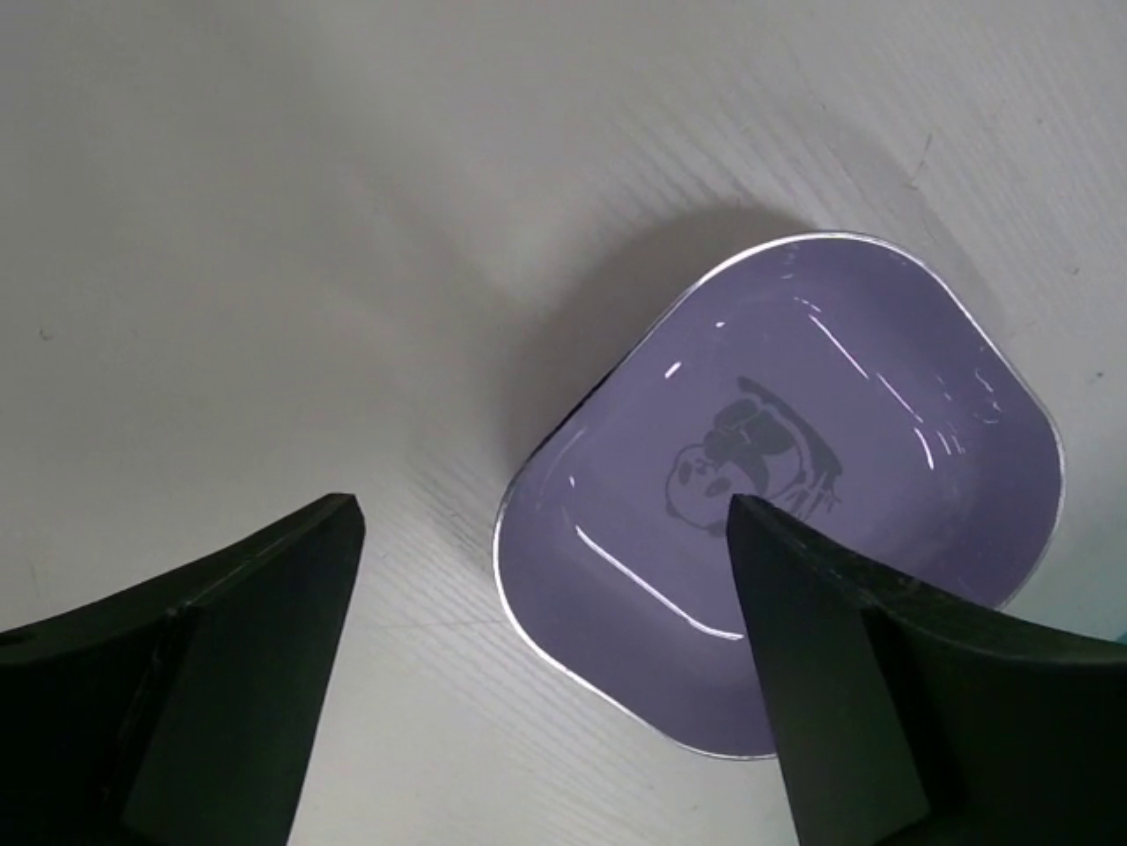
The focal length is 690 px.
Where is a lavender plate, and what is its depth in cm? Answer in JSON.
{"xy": [819, 379], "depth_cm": 20.5}
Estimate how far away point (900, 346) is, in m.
0.19
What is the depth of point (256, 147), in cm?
17.0
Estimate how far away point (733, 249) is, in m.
0.19
